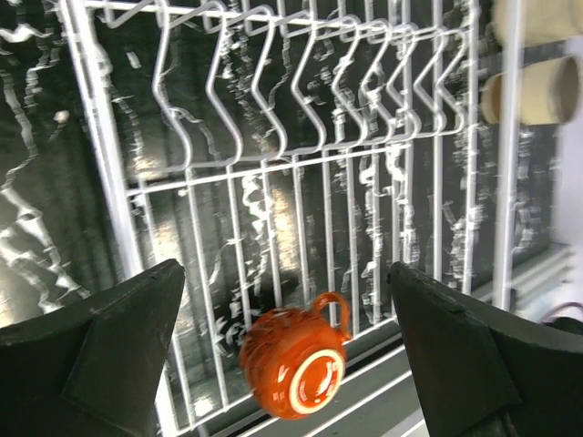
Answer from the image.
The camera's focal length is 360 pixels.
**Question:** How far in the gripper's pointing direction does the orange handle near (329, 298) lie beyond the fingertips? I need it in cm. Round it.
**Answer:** Around 8 centimetres.

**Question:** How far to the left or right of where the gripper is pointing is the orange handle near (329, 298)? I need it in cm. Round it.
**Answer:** Right 3 centimetres.

